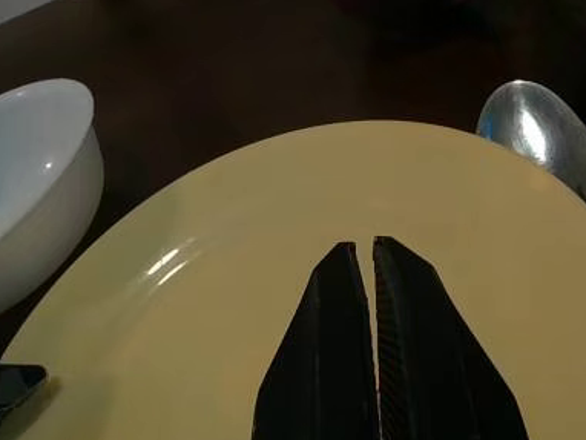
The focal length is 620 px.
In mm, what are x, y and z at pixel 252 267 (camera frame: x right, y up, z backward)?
(-15, -16, -223)

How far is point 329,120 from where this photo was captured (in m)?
0.278

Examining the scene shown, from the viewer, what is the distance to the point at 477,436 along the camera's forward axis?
6.9 centimetres

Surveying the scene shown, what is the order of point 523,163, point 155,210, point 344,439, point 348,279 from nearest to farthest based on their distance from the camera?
1. point 344,439
2. point 348,279
3. point 523,163
4. point 155,210

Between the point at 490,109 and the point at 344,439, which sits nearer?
the point at 344,439

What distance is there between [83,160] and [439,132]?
14.6 cm

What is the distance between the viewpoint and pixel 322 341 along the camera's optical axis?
0.078 m

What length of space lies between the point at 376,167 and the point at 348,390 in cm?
15.4

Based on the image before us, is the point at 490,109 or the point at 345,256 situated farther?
the point at 490,109

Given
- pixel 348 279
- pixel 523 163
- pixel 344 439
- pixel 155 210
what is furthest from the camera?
pixel 155 210

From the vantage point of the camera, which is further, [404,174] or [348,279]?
[404,174]

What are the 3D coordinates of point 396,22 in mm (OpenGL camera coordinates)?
(47, 91, -280)

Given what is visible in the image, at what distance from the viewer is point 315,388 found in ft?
0.238

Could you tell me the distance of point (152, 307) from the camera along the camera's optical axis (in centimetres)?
22.8

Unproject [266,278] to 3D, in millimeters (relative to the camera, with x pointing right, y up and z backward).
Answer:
(-10, -20, -219)

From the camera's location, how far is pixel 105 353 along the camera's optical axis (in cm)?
22.1

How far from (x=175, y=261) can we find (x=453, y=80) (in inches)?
5.39

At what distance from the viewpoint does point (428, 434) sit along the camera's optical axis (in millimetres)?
68

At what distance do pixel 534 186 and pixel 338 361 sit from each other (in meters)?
0.128

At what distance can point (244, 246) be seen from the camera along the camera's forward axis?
230mm

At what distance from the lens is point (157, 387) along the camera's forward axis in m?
0.206

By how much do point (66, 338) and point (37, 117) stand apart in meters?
0.138

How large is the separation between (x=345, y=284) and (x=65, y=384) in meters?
0.158
